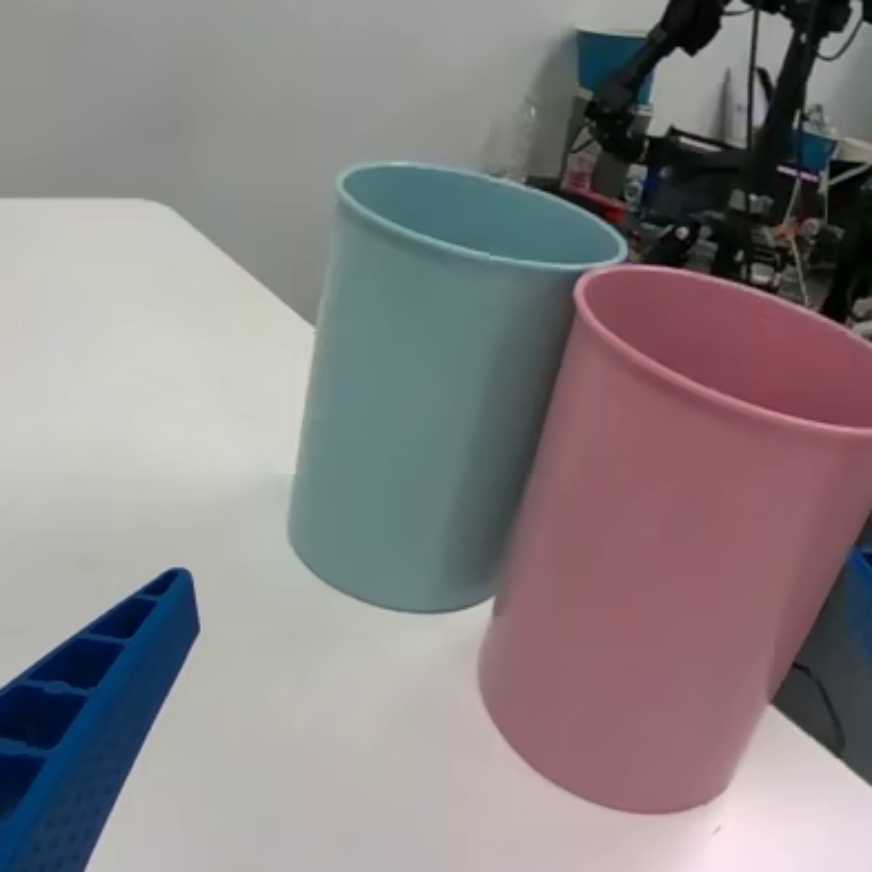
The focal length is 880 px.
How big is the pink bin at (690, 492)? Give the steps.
Real size ≈ 26.9 cm
Edge pixels: (539, 771), (776, 298)
Size in pixels = √((776 − 539)² + (771 − 298)²) = 529 px
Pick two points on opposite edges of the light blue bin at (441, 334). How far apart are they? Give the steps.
Real size ≈ 26.4 cm
Edge pixels: (337, 586), (497, 181)
Size in pixels = √((497 − 337)² + (586 − 181)²) = 435 px
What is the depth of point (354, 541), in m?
0.49
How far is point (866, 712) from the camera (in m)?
1.78
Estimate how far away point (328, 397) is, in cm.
47.5
